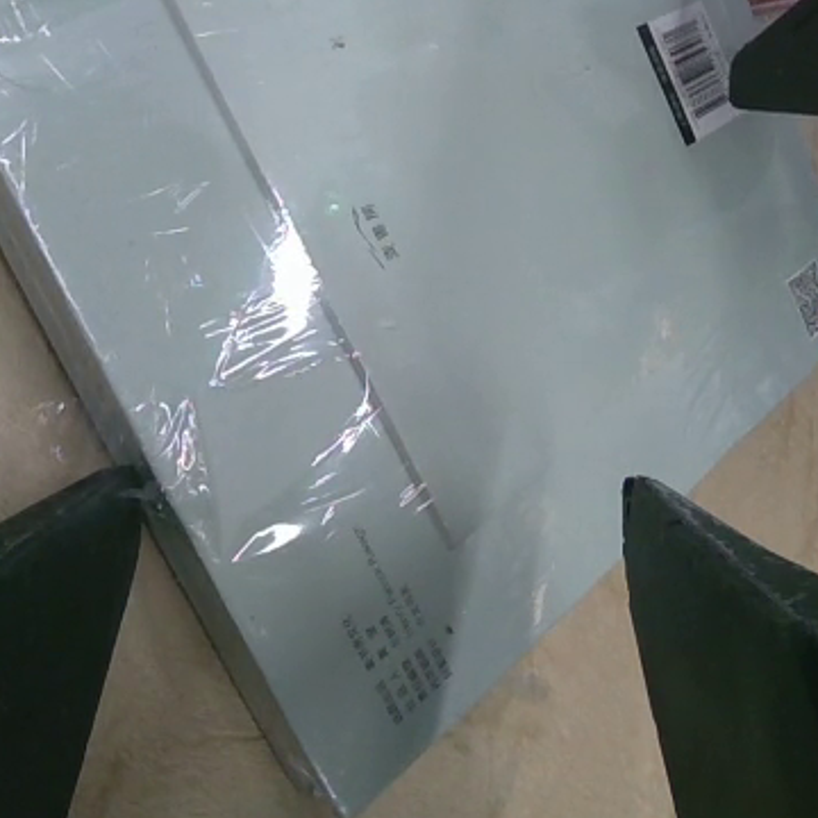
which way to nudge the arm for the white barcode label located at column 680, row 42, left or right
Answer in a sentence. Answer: To center on the white barcode label located at column 680, row 42, the arm must translate right.
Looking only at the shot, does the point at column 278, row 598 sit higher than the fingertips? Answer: No.
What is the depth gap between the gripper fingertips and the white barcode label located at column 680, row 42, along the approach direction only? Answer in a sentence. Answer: In the pointing direction, the distance still to close between the jaws and the white barcode label located at column 680, row 42 is 13.2 cm.
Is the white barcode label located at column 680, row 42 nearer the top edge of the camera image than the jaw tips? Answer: Yes.
